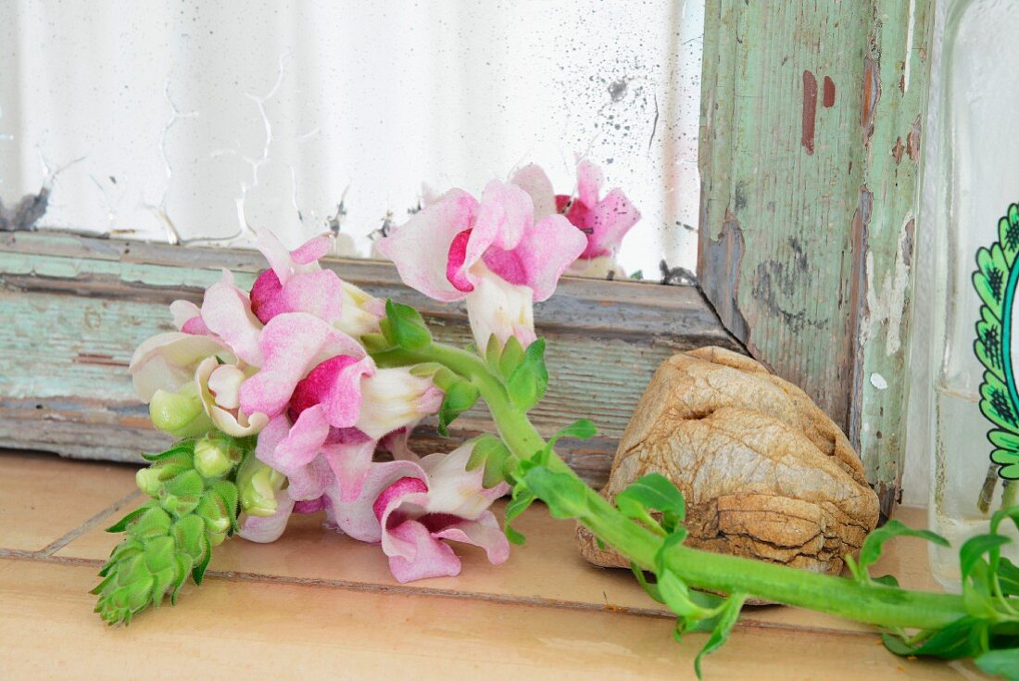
Let me know the depth of the pink snapdragon flower at (486, 256). Report lengths in cm. Number only. 32.7
In this picture, how far from the camera is the flower stalk at (680, 555)? Report lengths in cm. Number only. 28.9
Checking: how far is the green bud cluster at (173, 524) from my camera right now? Report lengths in cm. Number only. 30.8
